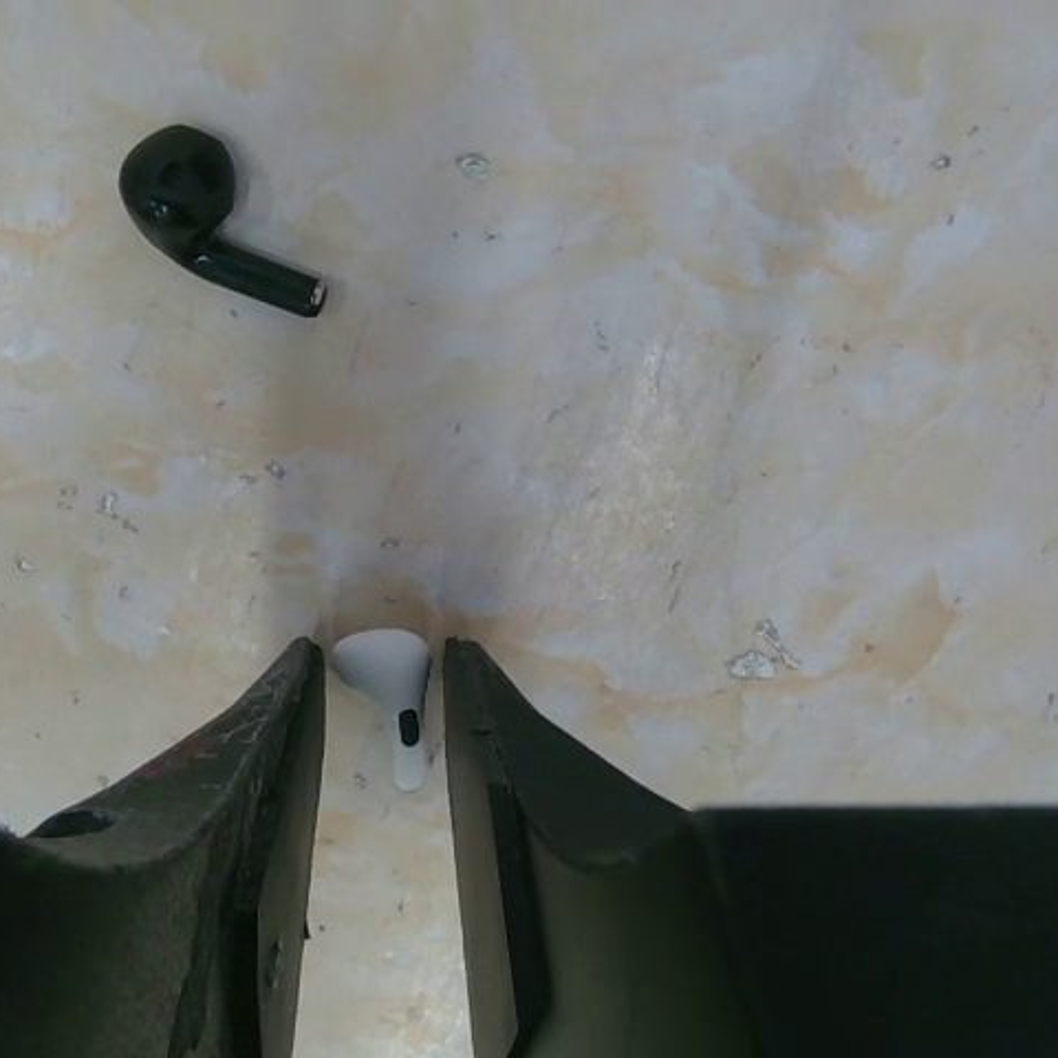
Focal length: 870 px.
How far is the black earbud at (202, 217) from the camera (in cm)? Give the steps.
Real size ≈ 2.7 cm
Opposite edges: (145, 137), (265, 303)
Apparent size = √((265 − 145)² + (303 − 137)²) = 205 px
Distance = focal length × real size ÷ apparent size = 870 × 2.7 ÷ 205 = 11.5 cm
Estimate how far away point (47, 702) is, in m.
0.155
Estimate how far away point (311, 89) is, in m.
0.122
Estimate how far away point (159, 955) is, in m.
0.053
